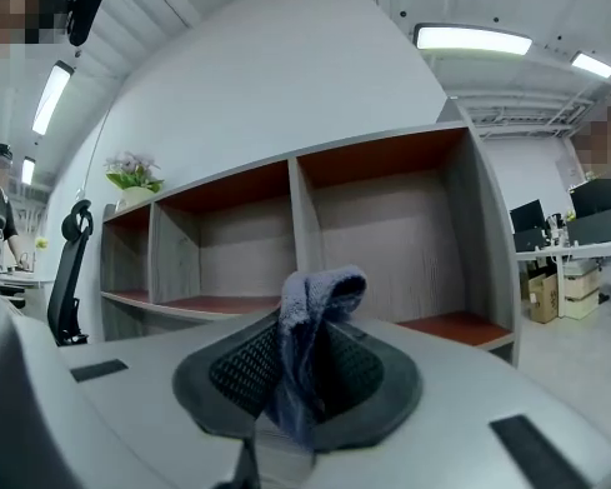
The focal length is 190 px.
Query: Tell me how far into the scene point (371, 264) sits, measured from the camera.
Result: ~33.5 cm
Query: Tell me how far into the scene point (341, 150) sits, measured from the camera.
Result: ~23.3 cm
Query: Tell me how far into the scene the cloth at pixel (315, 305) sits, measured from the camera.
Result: ~9.8 cm
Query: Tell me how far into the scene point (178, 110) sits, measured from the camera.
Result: ~50.9 cm
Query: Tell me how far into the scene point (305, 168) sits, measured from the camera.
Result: ~27.4 cm
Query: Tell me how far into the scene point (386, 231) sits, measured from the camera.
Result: ~32.9 cm
